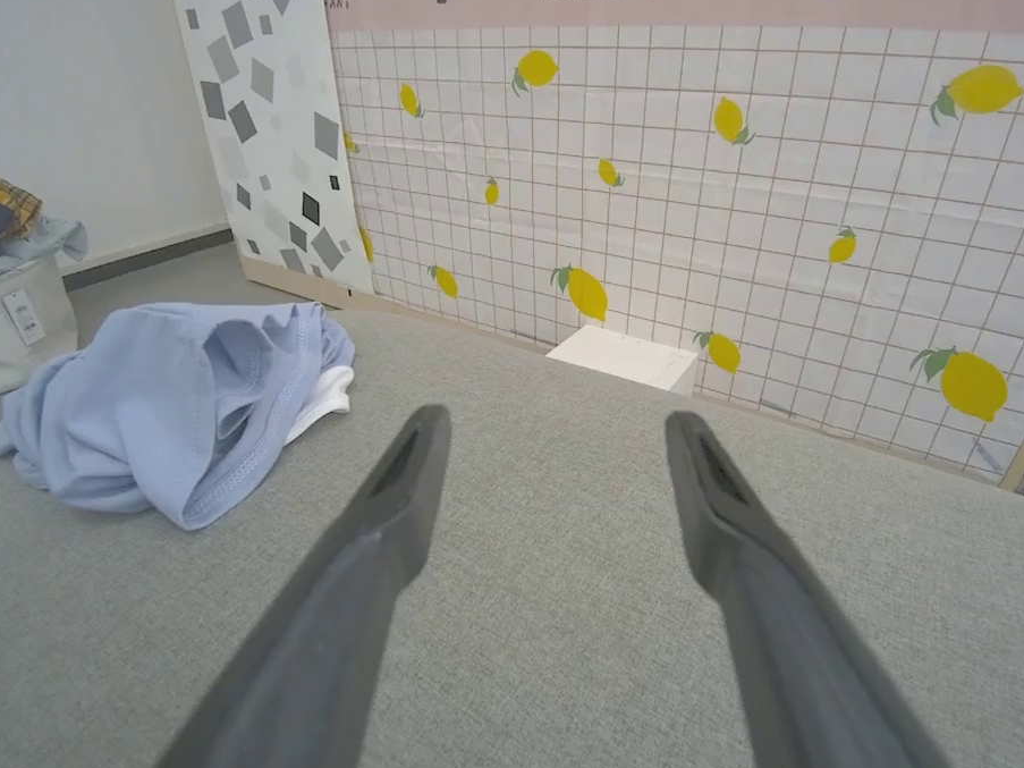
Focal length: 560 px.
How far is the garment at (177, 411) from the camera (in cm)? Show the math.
Actual size ≈ 13.2 cm
Opposite edges: (105, 322), (245, 495)
Size in pixels = √((245 − 105)² + (495 − 322)²) = 223 px
Distance from the camera = focal length × actual size / size in pixels = 560 × 13.2 / 223 = 33.1 cm
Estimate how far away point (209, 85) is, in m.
1.323
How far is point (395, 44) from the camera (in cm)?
100.5
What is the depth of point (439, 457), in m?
0.101
